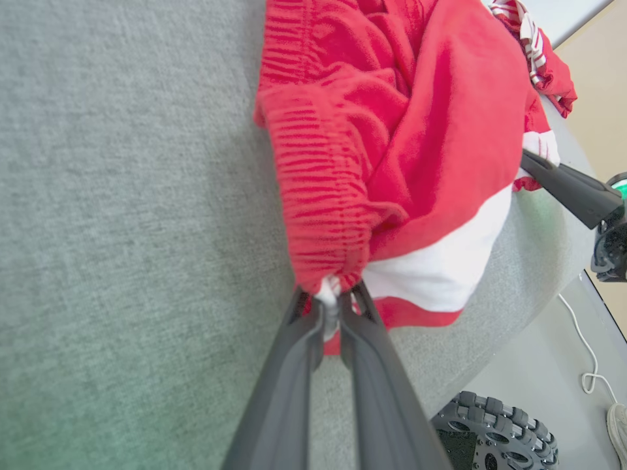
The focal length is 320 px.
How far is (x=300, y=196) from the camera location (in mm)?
91

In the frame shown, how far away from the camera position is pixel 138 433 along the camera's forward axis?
0.083 metres

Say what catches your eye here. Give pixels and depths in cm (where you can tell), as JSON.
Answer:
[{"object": "black wheel", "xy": [493, 431], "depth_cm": 38.9}, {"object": "garment", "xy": [388, 131], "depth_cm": 11.9}, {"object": "white cable", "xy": [595, 359]}]

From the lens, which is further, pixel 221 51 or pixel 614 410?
pixel 614 410

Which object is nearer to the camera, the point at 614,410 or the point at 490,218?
the point at 490,218

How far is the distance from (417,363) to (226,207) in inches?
4.66

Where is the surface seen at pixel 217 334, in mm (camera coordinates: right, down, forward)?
(-29, 30, 98)

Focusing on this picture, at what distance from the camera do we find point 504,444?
392 millimetres

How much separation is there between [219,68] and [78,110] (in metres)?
0.051

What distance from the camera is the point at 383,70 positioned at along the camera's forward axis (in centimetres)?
12.4

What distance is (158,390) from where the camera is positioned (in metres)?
0.087

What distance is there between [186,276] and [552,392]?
894 millimetres

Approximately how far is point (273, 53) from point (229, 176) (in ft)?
0.157

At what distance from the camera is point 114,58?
98mm

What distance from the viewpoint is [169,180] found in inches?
3.77

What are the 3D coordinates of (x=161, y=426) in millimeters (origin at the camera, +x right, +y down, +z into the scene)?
(-41, 51, 87)

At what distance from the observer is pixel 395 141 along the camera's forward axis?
0.372 ft

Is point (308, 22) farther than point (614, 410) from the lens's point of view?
No
